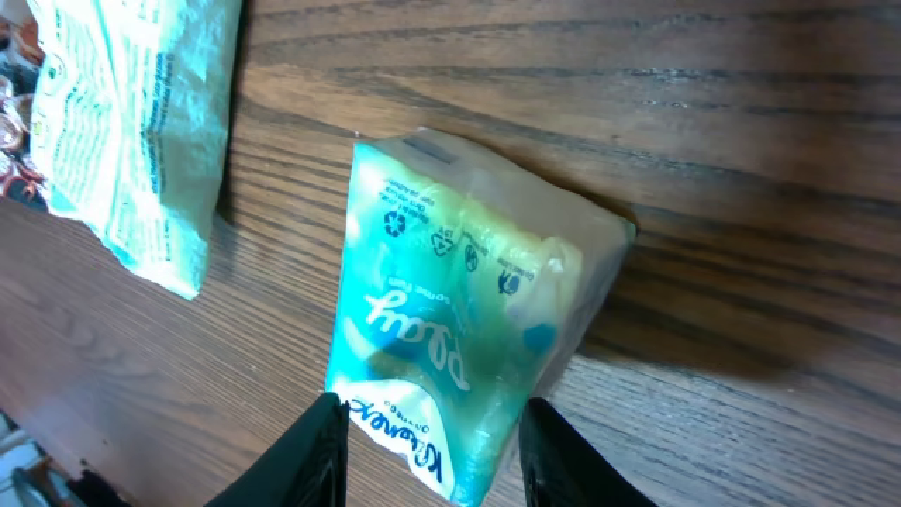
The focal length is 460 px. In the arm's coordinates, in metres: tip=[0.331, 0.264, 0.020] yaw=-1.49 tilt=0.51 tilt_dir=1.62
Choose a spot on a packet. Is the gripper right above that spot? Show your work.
Packet: at (480, 265)
Where the gripper would land: (445, 419)
Gap right in the picture ≈ 0.006 m
Gap up in the picture ≈ 0.037 m
Picture right, in the arm's axes = (cos(yaw), sin(yaw)) = (cos(-1.49), sin(-1.49)) = (0.081, -0.997)
Picture up, in the arm's axes = (-sin(yaw), cos(yaw)) = (0.997, 0.081)
Move = gap right * picture right + gap up * picture up = 0.006 * (0.081, -0.997) + 0.037 * (0.997, 0.081) = (0.037, -0.003) m
New position = tip + move = (0.331, 0.264) + (0.037, -0.003) = (0.368, 0.261) m
Length of the move = sqrt(0.037^2 + (-0.003)^2) = 0.037 m
Lined up (within 0.02 m)? 0.037 >= 0.02, so no
